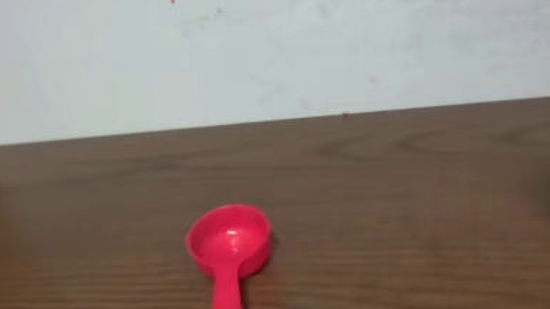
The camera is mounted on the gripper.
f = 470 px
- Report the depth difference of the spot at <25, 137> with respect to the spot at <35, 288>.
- By about 29.1 cm.
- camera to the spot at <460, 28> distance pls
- Looks like 54.9 cm.
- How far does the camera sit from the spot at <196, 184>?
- 50.1 cm from the camera.
